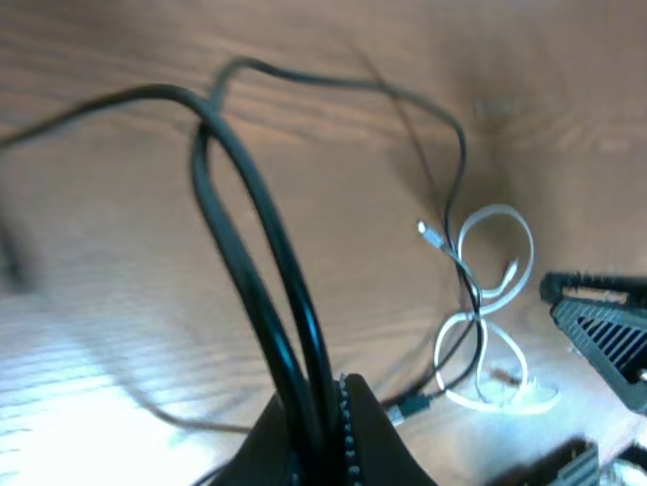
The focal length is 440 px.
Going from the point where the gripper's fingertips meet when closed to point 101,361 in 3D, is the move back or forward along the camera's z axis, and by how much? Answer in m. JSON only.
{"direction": "forward", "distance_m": 0.172}

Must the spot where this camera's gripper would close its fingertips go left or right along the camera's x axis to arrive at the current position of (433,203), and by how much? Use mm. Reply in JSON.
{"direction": "right", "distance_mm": 107}

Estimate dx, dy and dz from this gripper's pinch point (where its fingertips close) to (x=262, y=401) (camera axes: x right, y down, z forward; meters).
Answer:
(-0.045, 0.084, 0.231)

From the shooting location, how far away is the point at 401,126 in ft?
1.317

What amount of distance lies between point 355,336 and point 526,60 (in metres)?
0.387

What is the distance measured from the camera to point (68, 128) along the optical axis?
0.257 m

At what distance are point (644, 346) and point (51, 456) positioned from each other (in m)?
0.350

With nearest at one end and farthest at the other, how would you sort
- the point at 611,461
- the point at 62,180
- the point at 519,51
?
the point at 62,180, the point at 519,51, the point at 611,461

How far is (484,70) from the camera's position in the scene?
18.40 inches

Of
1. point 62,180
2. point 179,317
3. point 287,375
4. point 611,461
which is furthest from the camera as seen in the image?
point 611,461

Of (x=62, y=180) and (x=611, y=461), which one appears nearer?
(x=62, y=180)

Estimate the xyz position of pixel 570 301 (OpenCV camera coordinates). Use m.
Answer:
(0.150, 0.035, 0.263)

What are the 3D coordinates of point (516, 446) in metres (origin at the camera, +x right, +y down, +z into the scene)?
(0.225, 0.236, 0.504)

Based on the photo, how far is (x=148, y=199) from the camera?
28.2cm

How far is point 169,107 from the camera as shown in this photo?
0.945 ft

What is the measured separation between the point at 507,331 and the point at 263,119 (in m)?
0.357

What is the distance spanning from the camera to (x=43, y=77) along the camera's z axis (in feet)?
0.818

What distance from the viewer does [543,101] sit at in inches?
20.85

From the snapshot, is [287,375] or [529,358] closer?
[287,375]

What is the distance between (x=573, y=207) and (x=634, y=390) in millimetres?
370

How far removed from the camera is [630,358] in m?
0.255

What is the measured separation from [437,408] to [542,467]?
8.73 inches

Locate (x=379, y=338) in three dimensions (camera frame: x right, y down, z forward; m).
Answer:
(0.050, 0.084, 0.388)

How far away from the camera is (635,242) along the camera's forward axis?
2.202 feet

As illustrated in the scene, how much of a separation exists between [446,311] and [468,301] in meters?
0.034

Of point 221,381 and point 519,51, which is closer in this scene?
point 221,381

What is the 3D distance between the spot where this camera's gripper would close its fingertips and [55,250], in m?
0.224
